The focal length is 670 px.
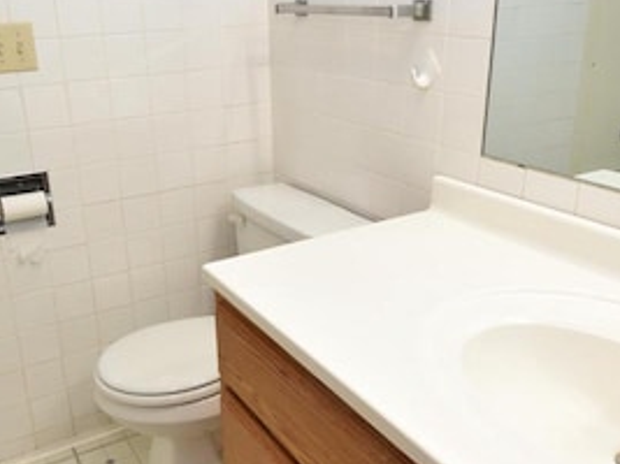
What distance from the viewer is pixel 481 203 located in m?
1.28

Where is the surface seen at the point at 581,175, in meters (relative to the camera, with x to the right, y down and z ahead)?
(0.45, -0.09, 1.17)

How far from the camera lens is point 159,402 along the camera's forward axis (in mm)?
1465

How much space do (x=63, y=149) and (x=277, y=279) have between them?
0.89 m

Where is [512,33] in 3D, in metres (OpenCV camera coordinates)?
(0.36, -0.36, 1.24)

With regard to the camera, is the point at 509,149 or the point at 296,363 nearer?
the point at 296,363

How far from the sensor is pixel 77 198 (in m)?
1.72

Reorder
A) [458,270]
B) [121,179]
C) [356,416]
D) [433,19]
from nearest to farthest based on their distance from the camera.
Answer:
[356,416] < [458,270] < [433,19] < [121,179]

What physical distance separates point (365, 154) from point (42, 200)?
2.65 feet

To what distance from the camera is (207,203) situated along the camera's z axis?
1926 mm

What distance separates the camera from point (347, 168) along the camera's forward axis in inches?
64.7

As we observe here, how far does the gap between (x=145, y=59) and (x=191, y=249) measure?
1.82ft

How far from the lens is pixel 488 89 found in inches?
49.5

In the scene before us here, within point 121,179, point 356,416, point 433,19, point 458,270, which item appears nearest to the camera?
point 356,416

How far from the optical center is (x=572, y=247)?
3.70 feet

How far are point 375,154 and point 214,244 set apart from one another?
0.65 meters

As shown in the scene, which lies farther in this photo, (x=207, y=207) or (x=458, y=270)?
(x=207, y=207)

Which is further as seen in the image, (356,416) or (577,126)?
(577,126)

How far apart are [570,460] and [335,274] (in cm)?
41

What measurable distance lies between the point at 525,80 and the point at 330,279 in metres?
0.55

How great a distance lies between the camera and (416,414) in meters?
0.73

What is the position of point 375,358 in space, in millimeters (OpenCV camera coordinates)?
(77, 156, 834)

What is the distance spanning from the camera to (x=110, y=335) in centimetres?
188
